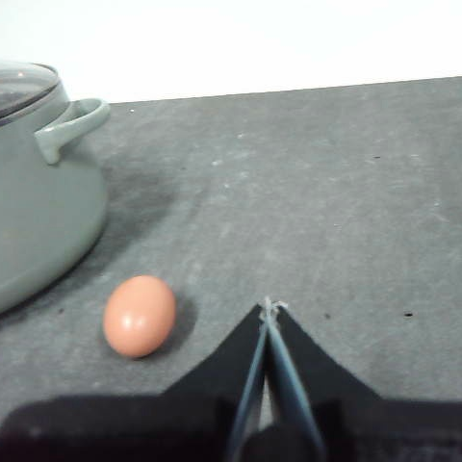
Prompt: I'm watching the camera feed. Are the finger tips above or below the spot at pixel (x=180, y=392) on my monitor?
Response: above

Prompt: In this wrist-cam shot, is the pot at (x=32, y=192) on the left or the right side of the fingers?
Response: left

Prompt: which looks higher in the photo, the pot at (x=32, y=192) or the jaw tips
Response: the pot at (x=32, y=192)

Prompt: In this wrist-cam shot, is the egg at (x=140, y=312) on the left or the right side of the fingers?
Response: left

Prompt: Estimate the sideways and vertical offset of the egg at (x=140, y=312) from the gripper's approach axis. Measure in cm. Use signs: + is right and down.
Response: (-7.9, 6.9)

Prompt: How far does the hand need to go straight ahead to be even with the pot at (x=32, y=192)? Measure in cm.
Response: 16.9

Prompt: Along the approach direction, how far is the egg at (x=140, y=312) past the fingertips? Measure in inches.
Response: 4.4

